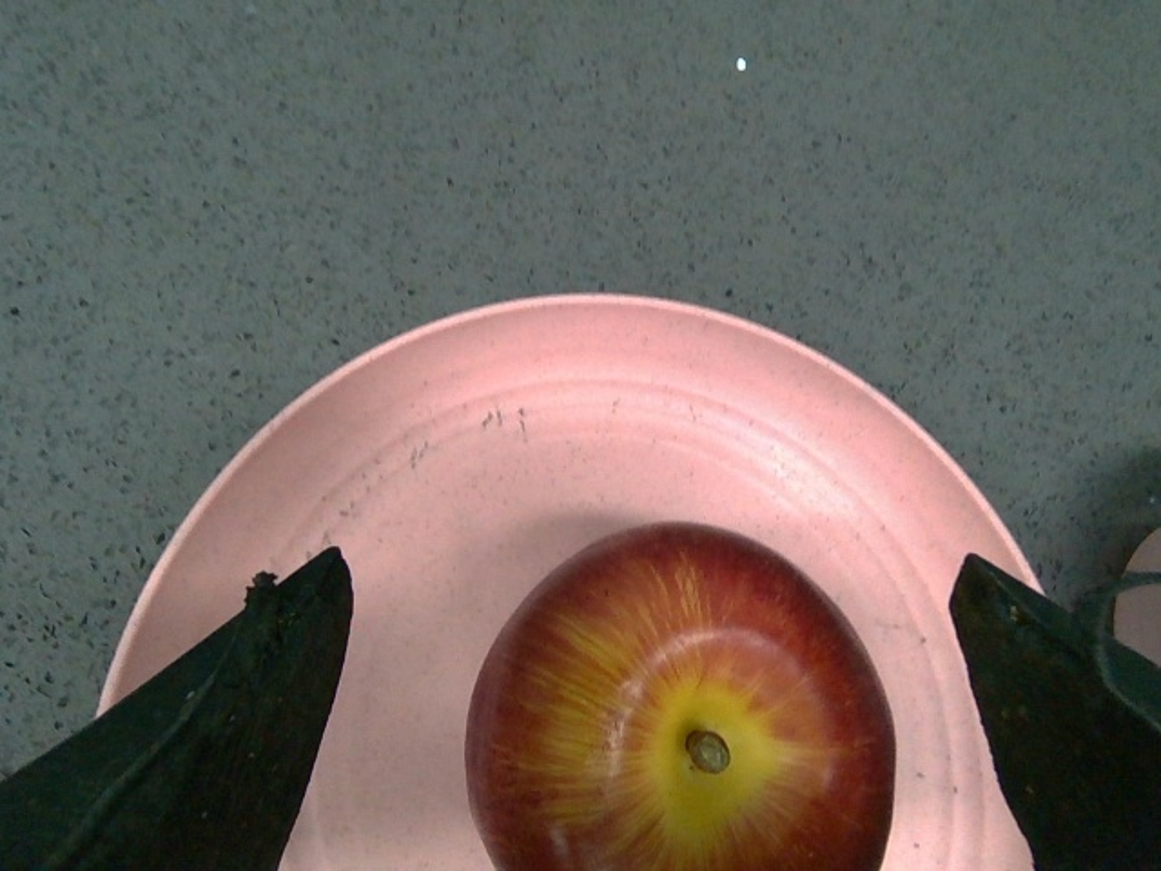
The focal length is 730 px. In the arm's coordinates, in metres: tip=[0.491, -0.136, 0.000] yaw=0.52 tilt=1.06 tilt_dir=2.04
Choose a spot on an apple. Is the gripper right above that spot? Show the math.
Apple: pixel (679, 712)
Spot straight below the gripper: (630, 618)
Gap right in the image ≈ 0.008 m
Gap up in the image ≈ -0.014 m
Image right, in the arm's axes = (cos(yaw), sin(yaw)) = (cos(0.52), sin(0.52)) = (0.868, 0.497)
Image up, in the arm's axes = (-sin(yaw), cos(yaw)) = (-0.497, 0.868)
Move = gap right × image right + gap up × image up = 0.008 × (0.868, 0.497) + (-0.014) × (-0.497, 0.868) = (0.014, -0.008) m
Target = tip + move = (0.491, -0.136) + (0.014, -0.008) = (0.505, -0.144) m
Length of the move = √(0.014² + (-0.008)²) = 0.016 m
Lined up (within 0.02 m)? 0.016 < 0.02, so yes
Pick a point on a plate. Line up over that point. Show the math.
Plate: pixel (510, 434)
Spot straight below the gripper: (630, 618)
Gap right in the image ≈ -0.022 m
Gap up in the image ≈ 0.068 m
Image right, in the arm's axes = (cos(yaw), sin(yaw)) = (cos(0.52), sin(0.52)) = (0.868, 0.497)
Image up, in the arm's axes = (-sin(yaw), cos(yaw)) = (-0.497, 0.868)
Move = gap right × image right + gap up × image up = -0.022 × (0.868, 0.497) + 0.068 × (-0.497, 0.868) = (-0.053, 0.048) m
Target = tip + move = (0.491, -0.136) + (-0.053, 0.048) = (0.438, -0.088) m
Length of the move = √((-0.053)² + 0.048²) = 0.072 m
Lined up already (within 0.02 m)? 0.072 ≥ 0.02, so no
